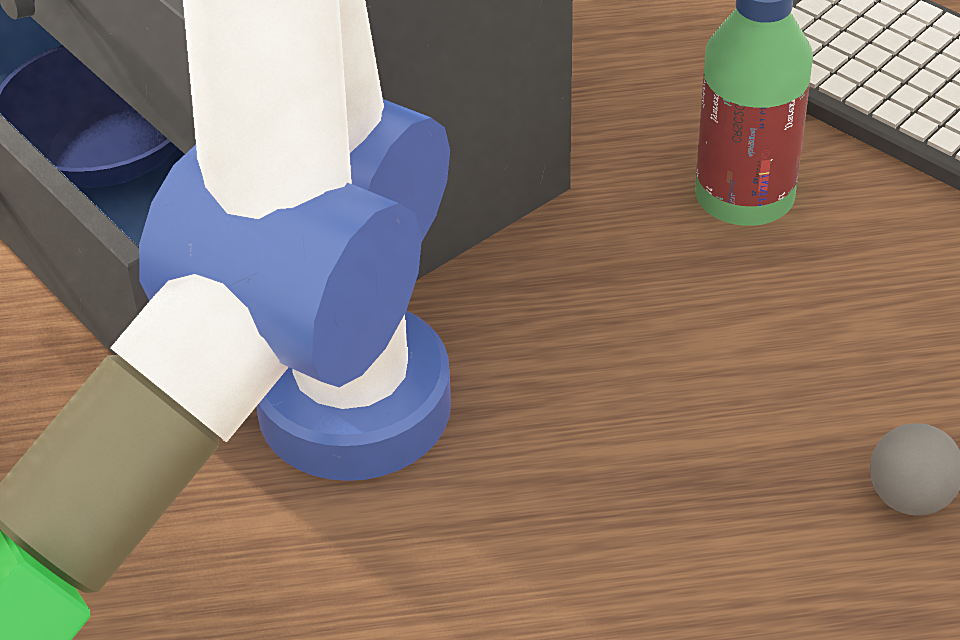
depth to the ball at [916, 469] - 92.8 centimetres
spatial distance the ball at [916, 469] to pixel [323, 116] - 36.1 centimetres
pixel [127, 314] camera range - 97.8 centimetres
